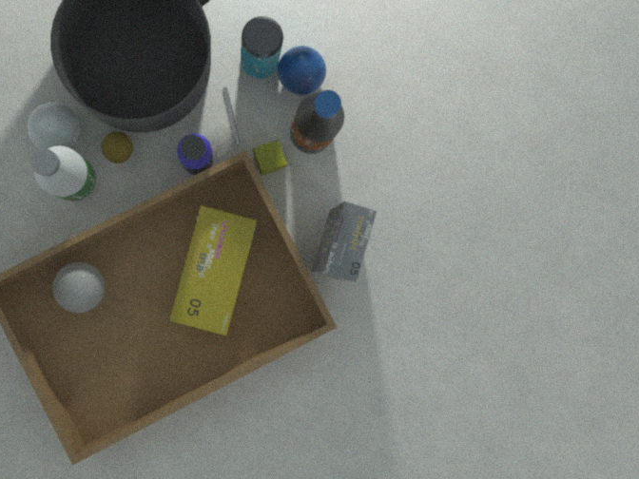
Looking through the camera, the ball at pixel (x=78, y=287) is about 1.19 m away.
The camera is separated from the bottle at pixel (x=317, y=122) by 1.12 m.
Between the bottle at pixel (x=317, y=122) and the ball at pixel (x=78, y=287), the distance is 0.37 m.
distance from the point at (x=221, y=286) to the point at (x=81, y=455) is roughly 0.28 m
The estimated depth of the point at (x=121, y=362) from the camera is 1.26 m.
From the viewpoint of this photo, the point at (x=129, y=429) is 1.19 m away.
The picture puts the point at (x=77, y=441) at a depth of 1.22 m.
